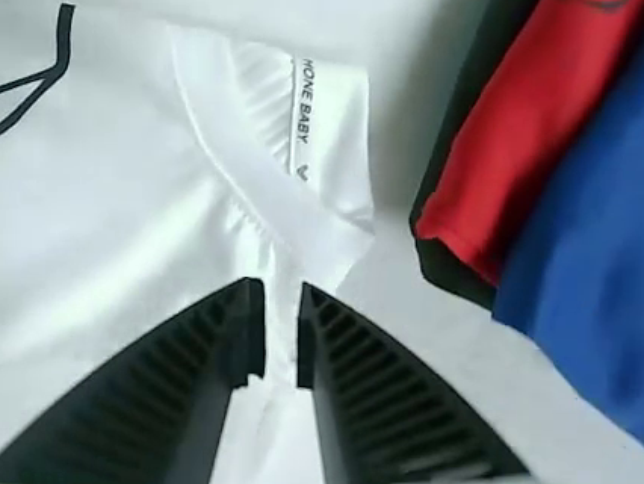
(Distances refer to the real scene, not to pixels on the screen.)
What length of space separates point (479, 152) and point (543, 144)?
1.8 cm

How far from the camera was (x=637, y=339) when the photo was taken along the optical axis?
7.42 inches

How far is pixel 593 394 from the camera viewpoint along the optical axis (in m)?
0.193

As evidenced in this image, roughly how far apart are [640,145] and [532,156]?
0.091 ft

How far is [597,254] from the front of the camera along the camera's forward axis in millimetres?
186

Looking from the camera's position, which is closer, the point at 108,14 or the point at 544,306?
the point at 544,306

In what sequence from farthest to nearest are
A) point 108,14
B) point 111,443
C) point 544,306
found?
point 108,14 → point 544,306 → point 111,443

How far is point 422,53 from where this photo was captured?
0.798ft

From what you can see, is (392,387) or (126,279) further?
(126,279)

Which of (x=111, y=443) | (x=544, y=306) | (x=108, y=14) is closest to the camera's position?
(x=111, y=443)

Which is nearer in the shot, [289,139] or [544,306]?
[544,306]

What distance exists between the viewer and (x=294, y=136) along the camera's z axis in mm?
240

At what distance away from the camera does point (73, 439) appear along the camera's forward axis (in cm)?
9.0

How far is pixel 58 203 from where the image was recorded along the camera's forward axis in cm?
23.2

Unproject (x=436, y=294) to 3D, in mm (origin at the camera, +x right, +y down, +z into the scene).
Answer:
(42, 19, 253)

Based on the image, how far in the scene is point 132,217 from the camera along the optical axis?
0.236 m

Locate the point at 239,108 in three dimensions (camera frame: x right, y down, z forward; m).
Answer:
(-0.029, -0.047, 0.237)

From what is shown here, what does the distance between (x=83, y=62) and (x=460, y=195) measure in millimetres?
134

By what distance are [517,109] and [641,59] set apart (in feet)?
0.121

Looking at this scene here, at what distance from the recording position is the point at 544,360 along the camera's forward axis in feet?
0.858

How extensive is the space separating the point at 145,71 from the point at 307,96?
0.057 meters

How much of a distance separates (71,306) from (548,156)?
0.538 ft

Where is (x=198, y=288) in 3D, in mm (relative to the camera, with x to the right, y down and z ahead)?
(-44, 16, 242)
